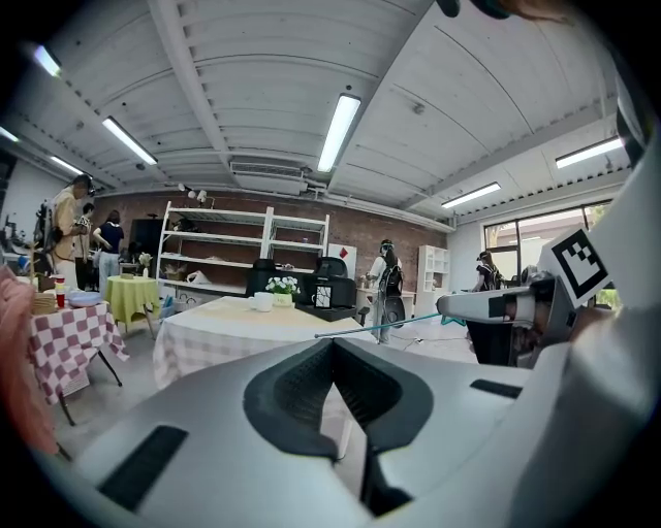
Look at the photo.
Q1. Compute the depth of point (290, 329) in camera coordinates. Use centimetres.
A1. Approx. 57 centimetres

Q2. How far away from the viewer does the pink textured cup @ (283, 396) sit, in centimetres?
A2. No pink textured cup in view

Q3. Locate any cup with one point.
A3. (263, 300)

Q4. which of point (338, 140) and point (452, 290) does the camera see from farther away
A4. Point (452, 290)

